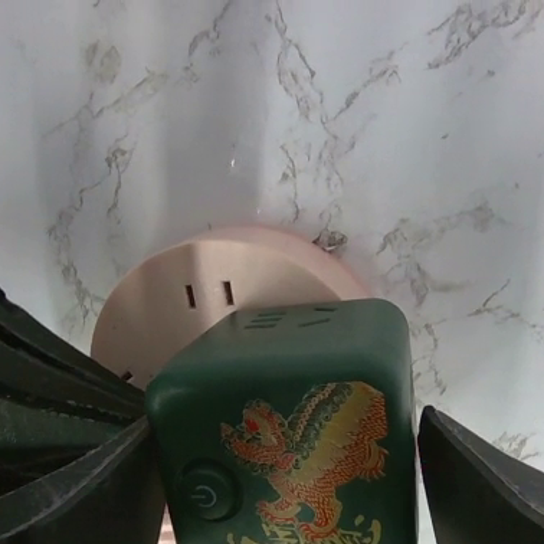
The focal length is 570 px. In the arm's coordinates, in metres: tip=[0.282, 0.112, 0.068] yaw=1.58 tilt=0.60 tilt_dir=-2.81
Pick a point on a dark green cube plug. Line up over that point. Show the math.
Dark green cube plug: pixel (281, 416)
Spot straight below the gripper: (295, 425)
Error right in the picture ≈ 0.004 m
Error up in the picture ≈ 0.016 m
Picture right, in the arm's axes = (cos(yaw), sin(yaw)) = (cos(1.58), sin(1.58)) = (-0.009, 1.000)
Picture up, in the arm's axes = (-sin(yaw), cos(yaw)) = (-1.000, -0.009)
Move = error right × picture right + error up × picture up = 0.004 × (-0.009, 1.000) + 0.016 × (-1.000, -0.009) = (-0.016, 0.004) m
Target = tip + move = (0.282, 0.112) + (-0.016, 0.004) = (0.266, 0.116) m
Distance to move = √((-0.016)² + 0.004²) = 0.016 m
Already lined up (within 0.02 m)? 0.016 < 0.02, so yes
